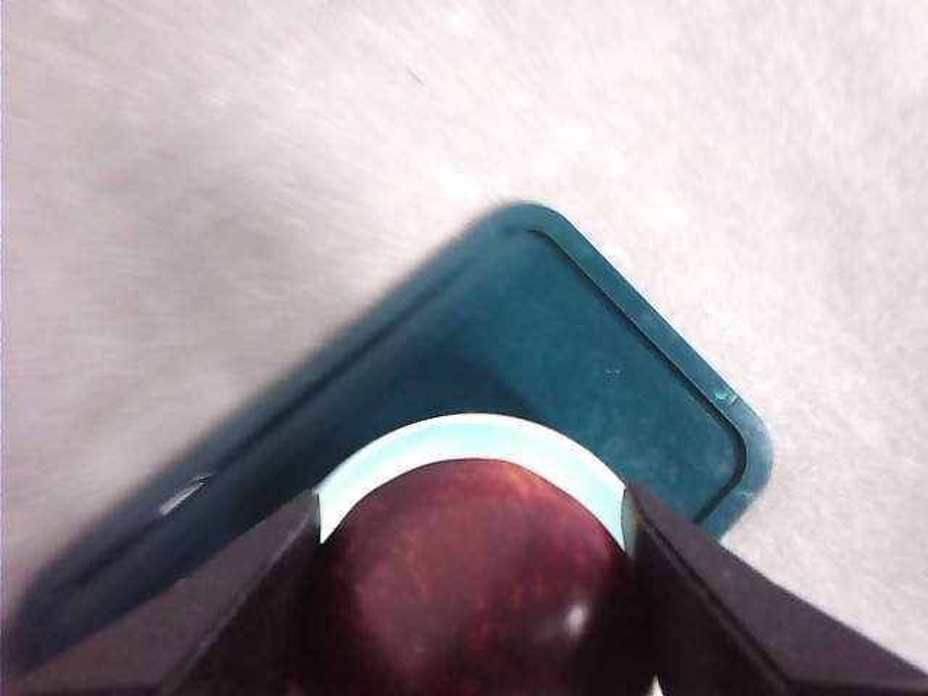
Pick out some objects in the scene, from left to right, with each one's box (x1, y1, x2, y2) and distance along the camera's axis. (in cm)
1. dark teal tray: [17, 204, 771, 663], 28.1 cm
2. light green bowl: [316, 413, 625, 548], 23.8 cm

